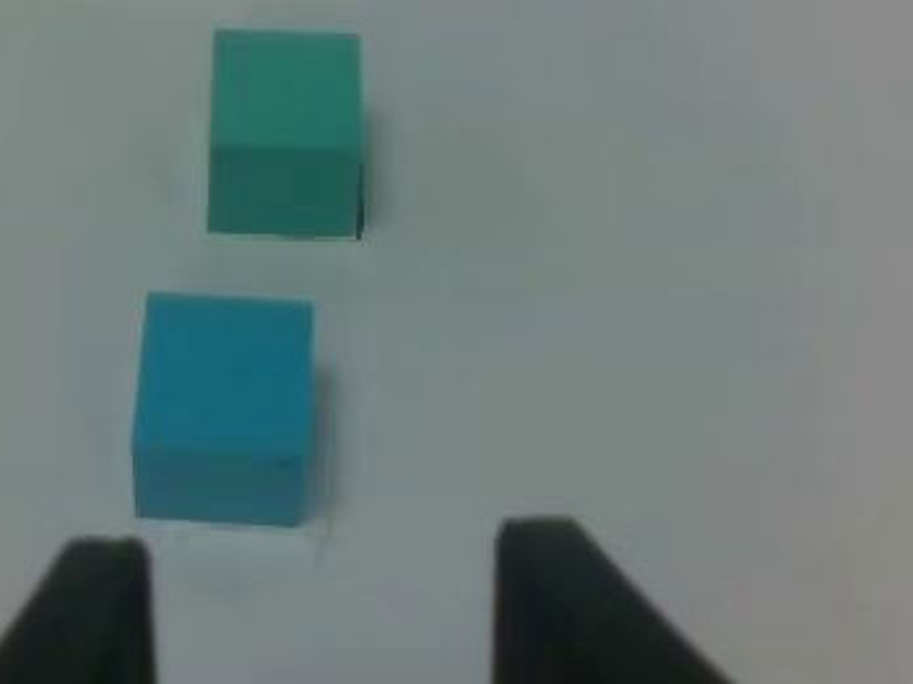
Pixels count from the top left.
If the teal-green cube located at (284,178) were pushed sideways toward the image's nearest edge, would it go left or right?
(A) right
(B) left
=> (B)
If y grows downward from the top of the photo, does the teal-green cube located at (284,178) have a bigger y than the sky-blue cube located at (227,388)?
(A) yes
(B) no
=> (B)
